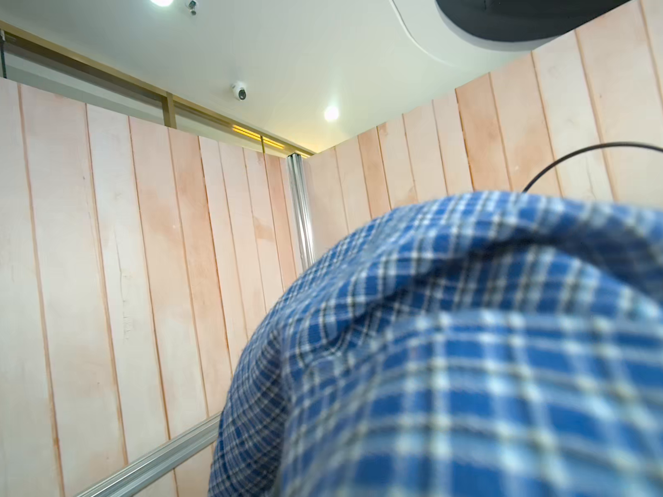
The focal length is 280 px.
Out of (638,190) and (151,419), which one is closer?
(151,419)

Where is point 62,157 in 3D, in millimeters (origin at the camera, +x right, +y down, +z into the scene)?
(-424, -134, 424)

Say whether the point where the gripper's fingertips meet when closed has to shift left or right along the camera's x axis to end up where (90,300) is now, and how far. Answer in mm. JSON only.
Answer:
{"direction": "left", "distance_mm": 374}

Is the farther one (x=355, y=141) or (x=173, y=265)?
(x=355, y=141)

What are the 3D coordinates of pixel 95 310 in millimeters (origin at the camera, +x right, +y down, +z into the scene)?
(-374, 92, 423)

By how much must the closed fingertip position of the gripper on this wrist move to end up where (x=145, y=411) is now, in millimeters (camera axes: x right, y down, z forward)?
(-309, 202, 357)

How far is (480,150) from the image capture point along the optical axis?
62.2 centimetres

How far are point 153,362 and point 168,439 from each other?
128mm

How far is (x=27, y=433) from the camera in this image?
1.113ft

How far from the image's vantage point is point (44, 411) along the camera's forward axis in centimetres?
35.6

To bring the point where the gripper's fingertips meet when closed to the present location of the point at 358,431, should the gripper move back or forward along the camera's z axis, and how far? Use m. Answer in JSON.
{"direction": "back", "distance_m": 0.037}

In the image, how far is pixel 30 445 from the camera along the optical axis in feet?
1.110

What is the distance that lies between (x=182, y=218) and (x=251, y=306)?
9.49 inches

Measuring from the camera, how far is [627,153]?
510 mm

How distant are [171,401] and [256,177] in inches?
19.90

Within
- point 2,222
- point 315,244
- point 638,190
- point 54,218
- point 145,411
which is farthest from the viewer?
point 315,244

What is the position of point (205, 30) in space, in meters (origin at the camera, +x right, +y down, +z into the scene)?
(-0.746, -1.199, 1.646)

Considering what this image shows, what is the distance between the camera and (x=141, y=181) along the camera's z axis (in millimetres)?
509

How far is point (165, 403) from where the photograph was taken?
477 millimetres

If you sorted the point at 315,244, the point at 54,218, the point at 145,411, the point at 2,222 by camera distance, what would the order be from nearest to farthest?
the point at 2,222, the point at 54,218, the point at 145,411, the point at 315,244

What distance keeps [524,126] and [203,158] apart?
67.9cm

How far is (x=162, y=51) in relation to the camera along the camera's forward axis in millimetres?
1698

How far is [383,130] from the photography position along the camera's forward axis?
2.378 feet

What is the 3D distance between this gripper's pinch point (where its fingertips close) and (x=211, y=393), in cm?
55.8

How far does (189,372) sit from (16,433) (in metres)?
0.229

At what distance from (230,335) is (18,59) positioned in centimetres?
204.9

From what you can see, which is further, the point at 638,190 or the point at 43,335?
the point at 638,190
